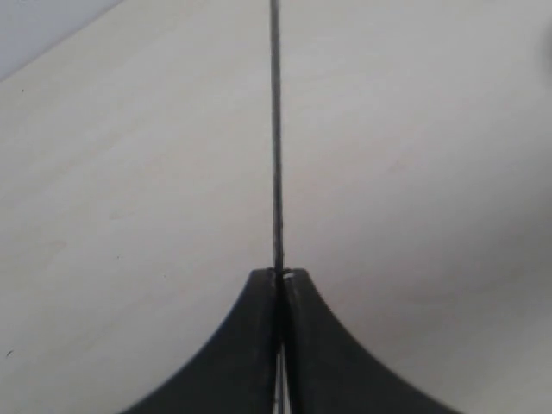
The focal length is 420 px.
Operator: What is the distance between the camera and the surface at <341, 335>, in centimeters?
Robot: 8.2 centimeters
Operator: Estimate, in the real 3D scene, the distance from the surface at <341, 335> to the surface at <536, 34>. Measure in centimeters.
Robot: 22.6 centimeters
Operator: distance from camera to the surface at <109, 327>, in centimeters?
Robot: 24.8 centimeters
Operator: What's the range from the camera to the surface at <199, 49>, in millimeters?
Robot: 289 millimeters
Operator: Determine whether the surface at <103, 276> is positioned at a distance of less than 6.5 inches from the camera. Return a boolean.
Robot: False
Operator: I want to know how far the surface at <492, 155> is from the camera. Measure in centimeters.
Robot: 22.0 centimeters
